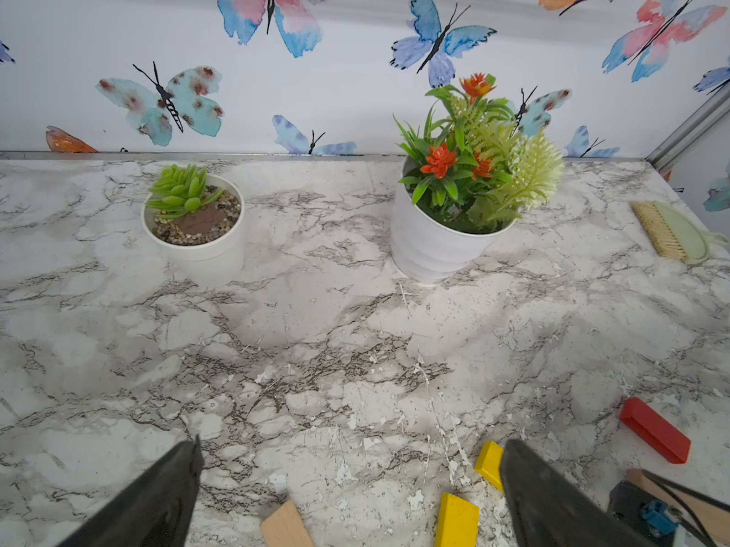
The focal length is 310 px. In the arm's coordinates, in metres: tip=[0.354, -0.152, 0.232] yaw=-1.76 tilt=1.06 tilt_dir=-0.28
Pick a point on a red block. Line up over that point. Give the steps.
Red block: pixel (639, 416)
Going straight down, the gripper lands at: (304, 479)
Offset right in the picture ≈ 0.356 m
Offset up in the picture ≈ 0.053 m
Picture right, in the arm's axes = (cos(yaw), sin(yaw)) = (cos(-1.76), sin(-1.76)) = (-0.188, -0.982)
Picture up, in the arm's axes = (-sin(yaw), cos(yaw)) = (0.982, -0.188)
Move = offset right × picture right + offset up × picture up = 0.356 × (-0.188, -0.982) + 0.053 × (0.982, -0.188) = (-0.015, -0.360) m
New position = tip + move = (0.354, -0.152) + (-0.015, -0.360) = (0.339, -0.512) m
Length of the move = √((-0.015)² + (-0.360)²) = 0.360 m
Lined up already (within 0.02 m)? 0.360 ≥ 0.02, so no
